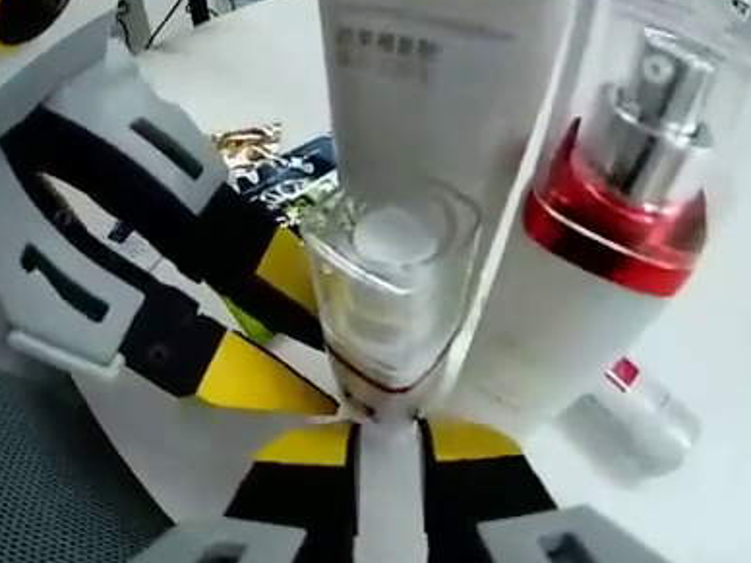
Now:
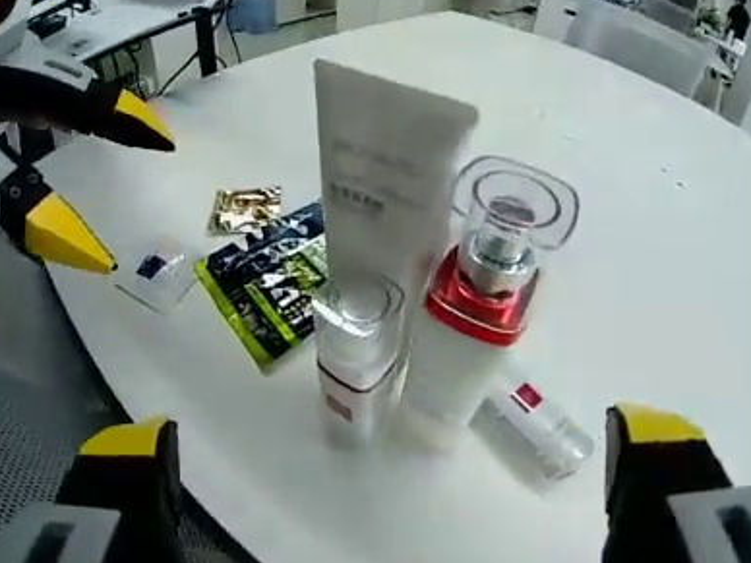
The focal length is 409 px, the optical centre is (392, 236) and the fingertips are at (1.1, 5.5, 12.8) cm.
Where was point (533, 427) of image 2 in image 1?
[629, 409]
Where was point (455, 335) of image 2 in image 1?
[574, 273]
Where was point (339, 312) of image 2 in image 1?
[358, 252]
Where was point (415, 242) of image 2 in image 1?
[498, 110]
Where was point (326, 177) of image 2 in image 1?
[329, 27]
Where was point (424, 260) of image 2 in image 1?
[514, 145]
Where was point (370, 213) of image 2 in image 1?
[413, 68]
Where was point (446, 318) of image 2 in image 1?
[560, 242]
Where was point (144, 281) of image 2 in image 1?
[116, 247]
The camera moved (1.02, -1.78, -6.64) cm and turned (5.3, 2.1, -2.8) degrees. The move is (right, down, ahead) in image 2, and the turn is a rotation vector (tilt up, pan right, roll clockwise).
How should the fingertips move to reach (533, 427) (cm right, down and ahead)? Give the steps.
Match in image 1: (629, 409)
Lens distortion: too large to triangulate
Estimated depth ≈ 19.7 cm
Right of the camera ≈ 7.7 cm
Down from the camera ≈ 10.5 cm
From the fingertips = (right, down, depth) − fingertips = (7.7, 10.5, 19.7) − (1.1, 5.5, 12.8) = (6.6, 5.0, 6.9) cm
Would the fingertips close on that exact spot? no
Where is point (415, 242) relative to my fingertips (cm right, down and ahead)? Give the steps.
Match in image 1: (498, 110)
Lens distortion: small
With the camera's turn undone = (498, 110) rotated by (-5.3, -2.1, 2.8) degrees = (485, 156)
Shift in y = 156 − 242 = -86 px
Pixels from centre = 156 − 236 = -80 px
Depth = (focal length × move down − pixels from centre × move ahead) / shift = (409 × (-1.78) − (-80) × (-6.64)) / (-86) = (-728.02 − 531.2) / (-86) = -1259.22 / (-86) = 14.6 cm
Right of the camera = (x − centre x) × depth / focal length = (415 − 392) × 14.6 / 409 = 0.8 cm
Down from the camera = (y − centre y) × depth / focal length = (242 − 236) × 14.6 / 409 = 0.2 cm
From the fingertips = (right, down, depth) − fingertips = (0.8, 0.2, 14.6) − (1.1, 5.5, 12.8) = (-0.3, -5.3, 1.8) cm
Would the fingertips close on that exact spot? no
